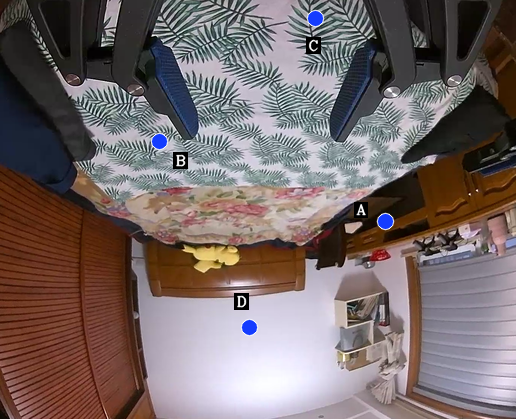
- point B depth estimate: 0.547 m.
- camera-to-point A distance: 1.717 m.
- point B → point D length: 2.011 m.
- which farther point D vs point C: Point D.
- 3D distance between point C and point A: 1.803 m.
